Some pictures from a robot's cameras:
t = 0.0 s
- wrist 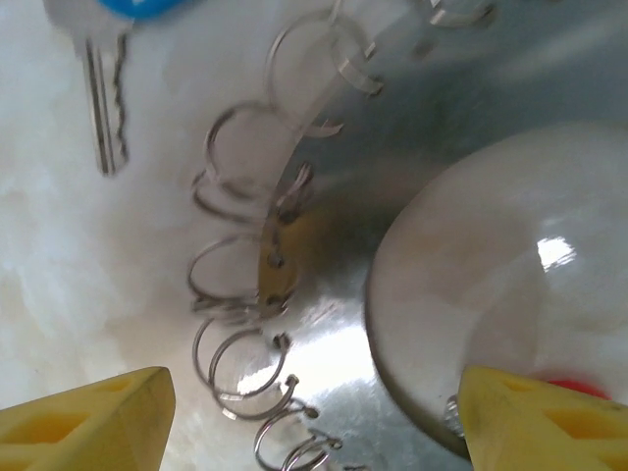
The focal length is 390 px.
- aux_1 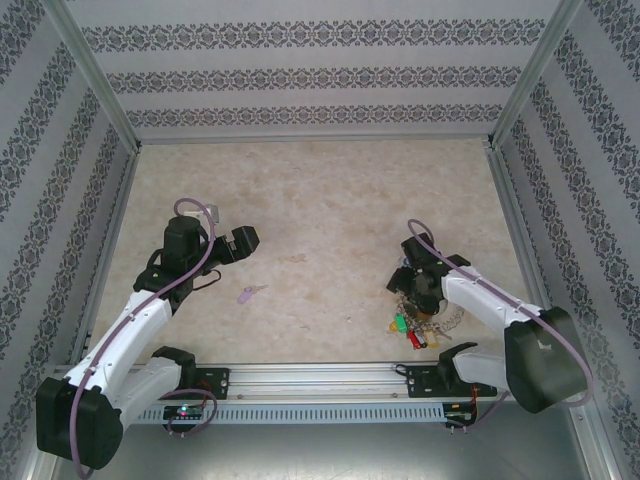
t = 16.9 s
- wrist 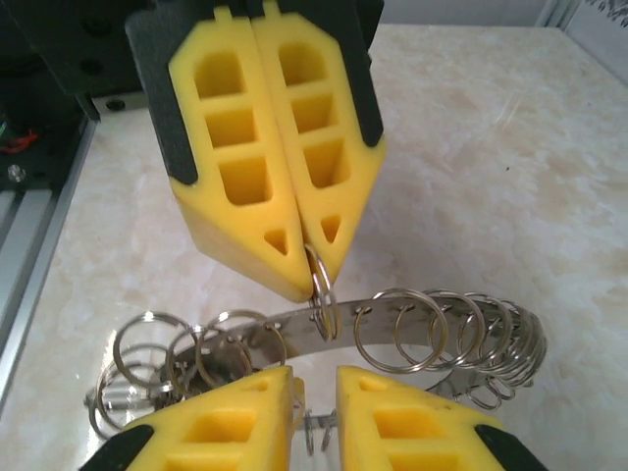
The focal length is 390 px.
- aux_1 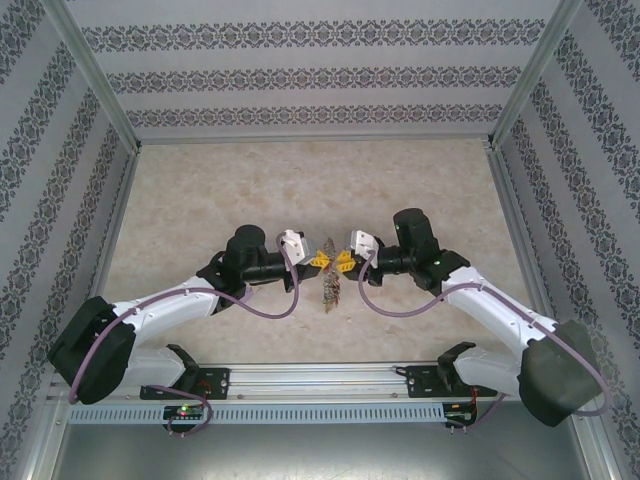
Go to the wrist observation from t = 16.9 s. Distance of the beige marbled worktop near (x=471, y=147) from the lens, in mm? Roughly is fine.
about 434 mm
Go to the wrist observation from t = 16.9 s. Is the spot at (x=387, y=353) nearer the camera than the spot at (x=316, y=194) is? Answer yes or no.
no
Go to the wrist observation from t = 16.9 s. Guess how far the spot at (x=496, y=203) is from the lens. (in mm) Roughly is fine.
about 380 mm
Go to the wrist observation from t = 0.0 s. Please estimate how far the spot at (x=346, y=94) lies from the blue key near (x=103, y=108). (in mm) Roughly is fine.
about 60 mm
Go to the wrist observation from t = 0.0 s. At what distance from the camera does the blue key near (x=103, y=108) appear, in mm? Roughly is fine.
about 95 mm
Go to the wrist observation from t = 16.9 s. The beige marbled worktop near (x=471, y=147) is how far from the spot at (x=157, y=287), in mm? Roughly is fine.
about 357 mm
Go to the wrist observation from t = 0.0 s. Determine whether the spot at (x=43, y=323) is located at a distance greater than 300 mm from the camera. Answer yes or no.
no
